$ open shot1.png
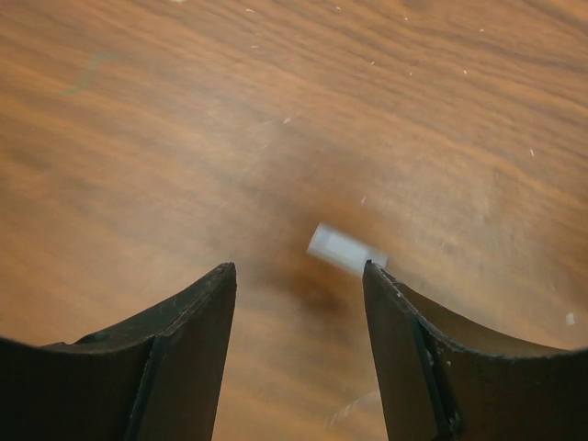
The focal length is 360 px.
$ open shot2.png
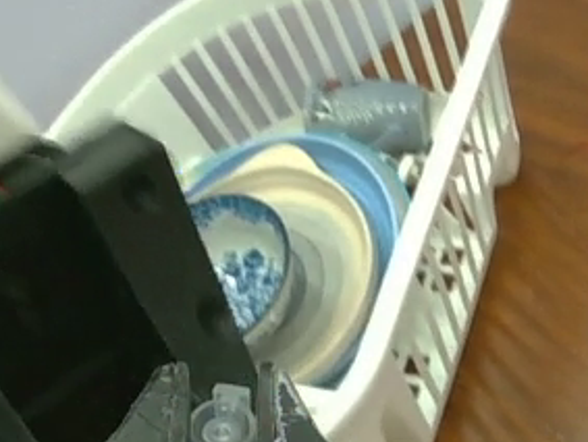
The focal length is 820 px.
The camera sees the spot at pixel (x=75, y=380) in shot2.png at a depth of 0.186 m.
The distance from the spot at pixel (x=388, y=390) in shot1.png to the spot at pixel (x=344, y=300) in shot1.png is 0.092 m.
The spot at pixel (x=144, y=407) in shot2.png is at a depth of 0.115 m.
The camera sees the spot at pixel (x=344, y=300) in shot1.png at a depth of 0.197 m.
